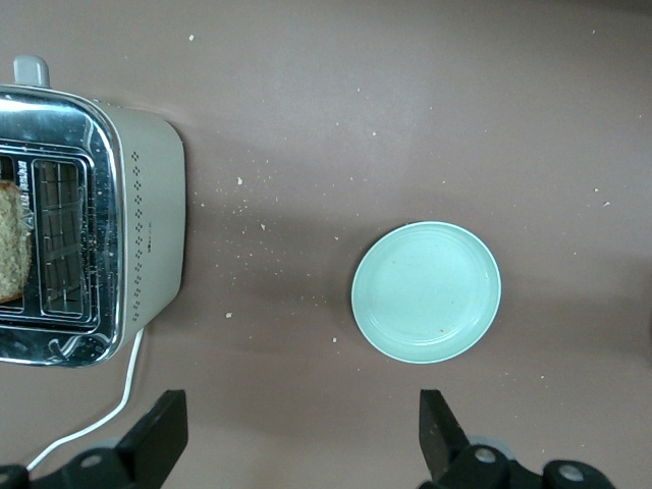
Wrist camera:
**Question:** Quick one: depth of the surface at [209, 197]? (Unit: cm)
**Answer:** 51.0 centimetres

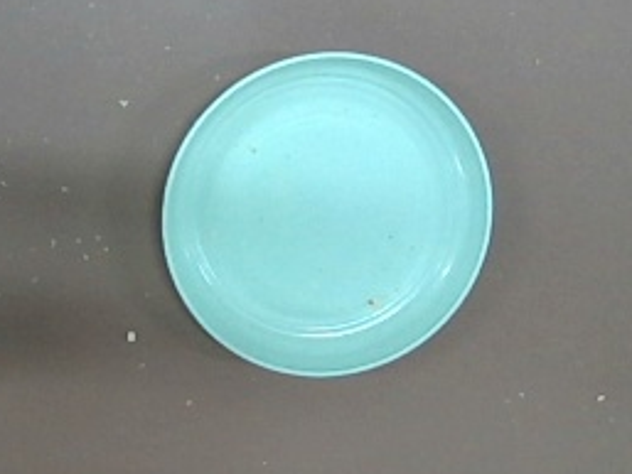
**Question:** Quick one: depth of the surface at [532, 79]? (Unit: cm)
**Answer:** 60.1 centimetres

